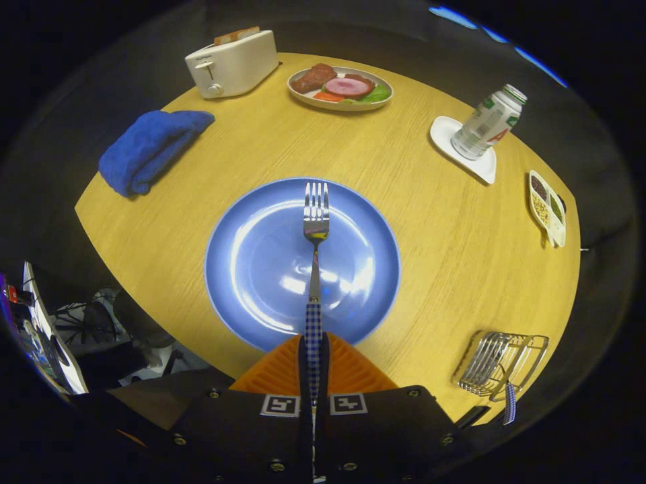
Estimate how far from the lens the spot at [364, 320] is.
Answer: 208mm
In this image, which is closer: the spot at [328, 352] or the blue cloth located at [152, 149]?
Answer: The spot at [328, 352]
quick q: the blue plate located at [256, 269] farther from cam than the spot at [426, 112]? Return a boolean.
Answer: False
Distance between the blue plate located at [256, 269] and the blue cloth located at [152, 149] please
Answer: 253mm
Which is closest to the camera between the spot at [432, 338] and the spot at [497, 239]?
Answer: The spot at [432, 338]
Please tell me the depth of the spot at [424, 145] as seen from the camera.
Answer: 307mm
Report the depth value at the spot at [406, 133].
Answer: 314mm
Measure how far the spot at [364, 320] and the spot at [328, 352] are from each other.
Answer: 109mm
